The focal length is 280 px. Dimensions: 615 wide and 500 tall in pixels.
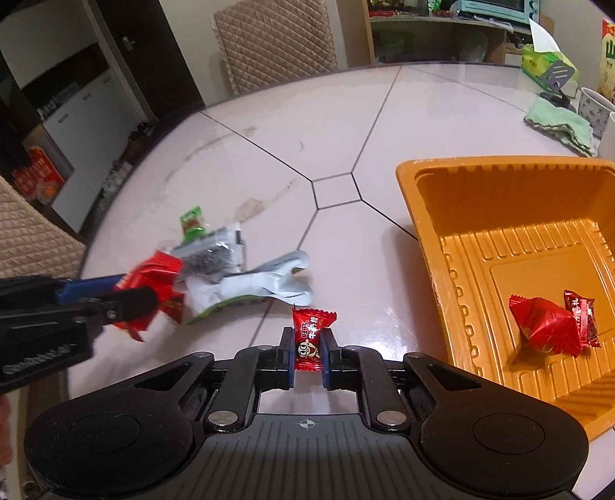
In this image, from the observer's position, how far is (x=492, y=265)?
20.6 centimetres

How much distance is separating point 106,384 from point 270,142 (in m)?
0.364

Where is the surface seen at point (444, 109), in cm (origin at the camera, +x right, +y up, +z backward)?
(20.8, 23.5, -35.1)

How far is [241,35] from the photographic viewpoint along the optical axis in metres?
0.807

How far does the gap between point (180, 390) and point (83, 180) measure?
2.431 metres

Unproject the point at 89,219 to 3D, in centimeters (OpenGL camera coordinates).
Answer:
(-165.7, 35.7, -171.5)

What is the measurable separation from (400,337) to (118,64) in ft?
10.820

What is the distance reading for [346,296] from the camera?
8.86 inches

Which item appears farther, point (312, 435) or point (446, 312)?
point (446, 312)

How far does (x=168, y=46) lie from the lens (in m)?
1.918

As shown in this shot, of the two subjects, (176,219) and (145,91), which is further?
(145,91)

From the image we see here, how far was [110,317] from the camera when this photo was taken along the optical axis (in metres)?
0.128

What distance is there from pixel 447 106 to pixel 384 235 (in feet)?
0.935

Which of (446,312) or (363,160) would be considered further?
(363,160)

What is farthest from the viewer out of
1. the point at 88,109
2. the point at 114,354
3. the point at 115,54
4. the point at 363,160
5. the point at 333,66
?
the point at 115,54

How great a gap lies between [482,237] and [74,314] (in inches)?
11.69

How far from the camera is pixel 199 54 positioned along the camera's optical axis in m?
1.007

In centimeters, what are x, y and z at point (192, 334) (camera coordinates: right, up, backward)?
(-10.0, -6.0, -23.4)

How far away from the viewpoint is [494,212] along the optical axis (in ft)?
0.690

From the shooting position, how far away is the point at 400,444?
0.048 meters

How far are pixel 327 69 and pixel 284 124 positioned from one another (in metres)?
0.792

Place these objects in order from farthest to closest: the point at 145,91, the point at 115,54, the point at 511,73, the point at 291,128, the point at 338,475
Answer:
the point at 145,91
the point at 115,54
the point at 511,73
the point at 291,128
the point at 338,475

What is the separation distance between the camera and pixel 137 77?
6.975ft
